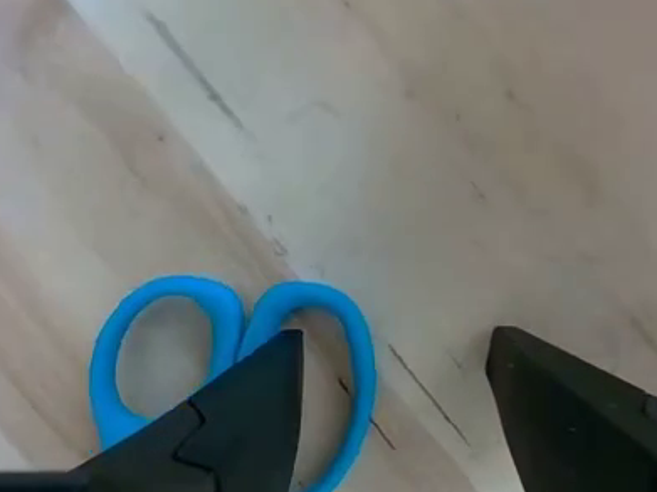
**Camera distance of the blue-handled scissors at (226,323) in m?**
0.107 m

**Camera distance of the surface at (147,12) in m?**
0.118 m

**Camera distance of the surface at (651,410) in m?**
0.070 m

